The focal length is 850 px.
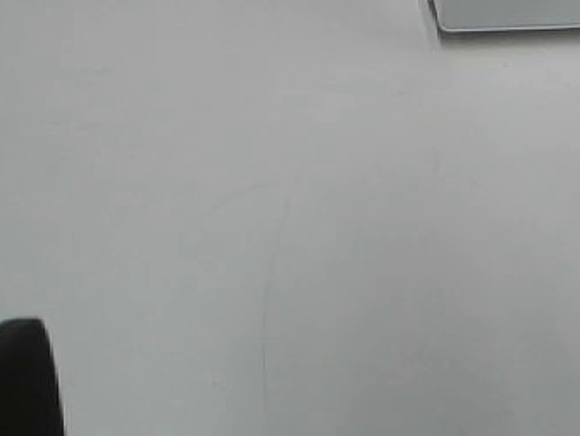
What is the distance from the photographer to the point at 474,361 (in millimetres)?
393

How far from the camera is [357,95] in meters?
0.503

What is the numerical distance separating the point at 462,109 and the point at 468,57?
0.046m

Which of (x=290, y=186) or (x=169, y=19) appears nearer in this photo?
(x=290, y=186)

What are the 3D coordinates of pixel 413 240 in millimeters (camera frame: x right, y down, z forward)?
(64, 12, 437)

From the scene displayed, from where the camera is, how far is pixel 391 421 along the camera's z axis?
14.95 inches

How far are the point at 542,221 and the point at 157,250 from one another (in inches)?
7.86

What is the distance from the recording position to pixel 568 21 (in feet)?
1.647

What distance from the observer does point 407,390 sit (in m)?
0.388

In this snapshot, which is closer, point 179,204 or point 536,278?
point 536,278

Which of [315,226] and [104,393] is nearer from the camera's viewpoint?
[104,393]

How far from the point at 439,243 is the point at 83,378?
18.0cm

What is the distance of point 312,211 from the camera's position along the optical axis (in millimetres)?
453

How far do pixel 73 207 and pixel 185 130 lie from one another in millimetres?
75

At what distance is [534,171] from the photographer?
457 millimetres

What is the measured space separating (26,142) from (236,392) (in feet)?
0.661

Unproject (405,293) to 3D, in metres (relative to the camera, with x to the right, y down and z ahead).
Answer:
(0.057, 0.037, 0.418)

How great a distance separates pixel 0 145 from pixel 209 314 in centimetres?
17.0

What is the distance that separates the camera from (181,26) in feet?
1.809

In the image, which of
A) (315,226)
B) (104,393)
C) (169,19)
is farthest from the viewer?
(169,19)

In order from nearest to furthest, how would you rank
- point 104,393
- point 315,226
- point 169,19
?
point 104,393
point 315,226
point 169,19

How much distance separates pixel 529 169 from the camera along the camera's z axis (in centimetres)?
45.8

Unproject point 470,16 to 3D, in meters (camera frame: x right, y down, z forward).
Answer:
(0.108, -0.121, 0.495)
